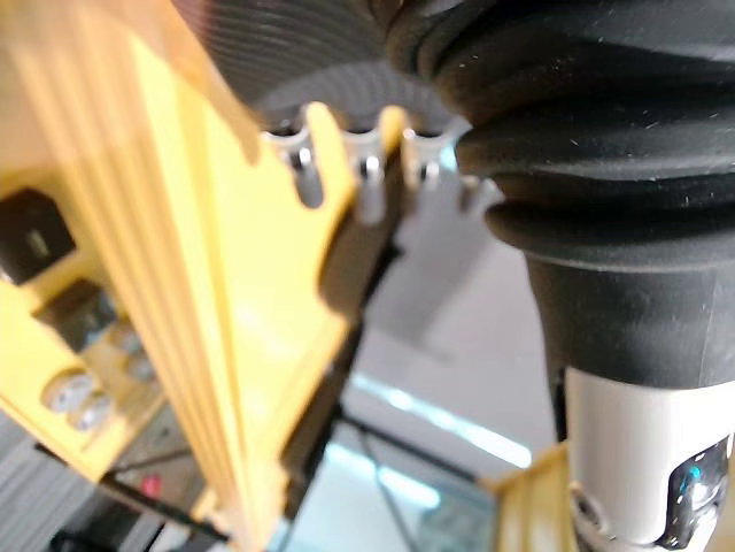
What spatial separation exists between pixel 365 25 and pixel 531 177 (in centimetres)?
4.8

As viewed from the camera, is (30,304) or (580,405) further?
(30,304)

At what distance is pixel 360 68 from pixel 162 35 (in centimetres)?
6.6

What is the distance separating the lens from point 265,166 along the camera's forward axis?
0.582 ft

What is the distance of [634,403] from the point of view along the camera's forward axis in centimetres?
6.0

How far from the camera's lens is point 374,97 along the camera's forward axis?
0.095 meters

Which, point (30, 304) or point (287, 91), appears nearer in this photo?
point (287, 91)

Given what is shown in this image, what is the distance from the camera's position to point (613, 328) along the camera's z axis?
5.9 centimetres

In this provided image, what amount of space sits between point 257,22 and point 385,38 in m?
0.030

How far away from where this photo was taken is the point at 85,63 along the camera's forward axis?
113 millimetres

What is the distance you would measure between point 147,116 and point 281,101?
0.052 metres

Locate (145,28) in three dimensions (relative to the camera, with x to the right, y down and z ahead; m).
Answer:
(-0.067, -0.075, 0.099)

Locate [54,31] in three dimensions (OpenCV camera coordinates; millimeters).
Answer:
(-108, -85, 112)

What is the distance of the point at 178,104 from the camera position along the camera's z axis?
11.8cm

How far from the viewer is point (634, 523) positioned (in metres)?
0.068

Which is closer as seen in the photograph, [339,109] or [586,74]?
[586,74]

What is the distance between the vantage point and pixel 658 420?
0.059 m

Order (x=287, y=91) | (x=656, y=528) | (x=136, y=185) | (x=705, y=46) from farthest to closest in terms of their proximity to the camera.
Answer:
(x=136, y=185) → (x=287, y=91) → (x=656, y=528) → (x=705, y=46)

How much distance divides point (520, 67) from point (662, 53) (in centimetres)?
1.8

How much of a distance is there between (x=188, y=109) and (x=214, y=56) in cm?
4.6

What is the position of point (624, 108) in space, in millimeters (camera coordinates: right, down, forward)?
(33, -24, 46)

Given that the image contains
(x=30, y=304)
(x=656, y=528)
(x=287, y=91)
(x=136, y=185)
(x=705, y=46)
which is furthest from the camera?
(x=30, y=304)

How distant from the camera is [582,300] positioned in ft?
0.200
